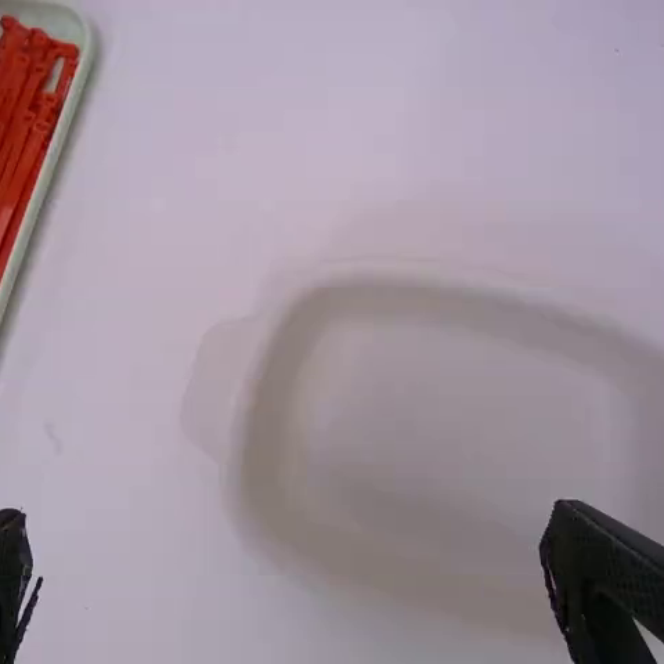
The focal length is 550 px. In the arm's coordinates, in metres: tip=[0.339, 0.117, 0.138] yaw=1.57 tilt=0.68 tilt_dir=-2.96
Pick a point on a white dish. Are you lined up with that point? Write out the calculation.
White dish: pixel (465, 429)
Going straight down, the gripper lands at: (346, 486)
Offset right in the picture ≈ 0.057 m
Offset up in the picture ≈ 0.026 m
Picture right, in the arm's axes = (cos(yaw), sin(yaw)) = (cos(1.57), sin(1.57)) = (0.001, 1.000)
Picture up, in the arm's axes = (-sin(yaw), cos(yaw)) = (-1.000, 0.001)
Move = offset right · picture right + offset up · picture up = 0.057 · (0.001, 1.000) + 0.026 · (-1.000, 0.001) = (-0.026, 0.057) m
Goal = tip + move = (0.339, 0.117) + (-0.026, 0.057) = (0.313, 0.174) m
Distance to move = √((-0.026)² + 0.057²) = 0.063 m
Lined up (within 0.02 m)? 0.063 ≥ 0.02, so no
